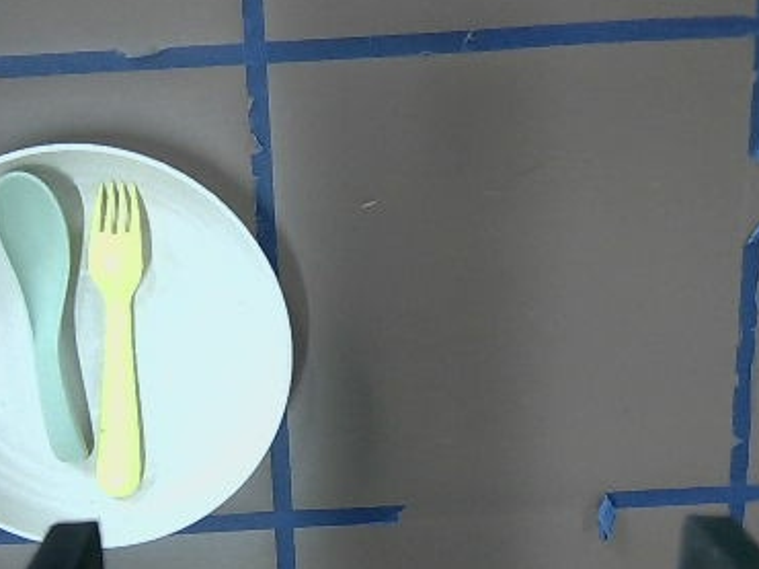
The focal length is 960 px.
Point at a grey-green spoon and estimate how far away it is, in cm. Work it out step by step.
Pixel: (27, 212)
Opposite edges: (19, 172), (87, 453)
Apparent size = √((87 - 19)² + (453 - 172)²) = 289 px
Actual size ≈ 14.2 cm
Depth = focal length × actual size / apparent size = 960 × 14.2 / 289 = 47.2 cm
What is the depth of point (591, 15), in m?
0.447
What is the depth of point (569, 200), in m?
0.467
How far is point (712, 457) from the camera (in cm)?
50.0
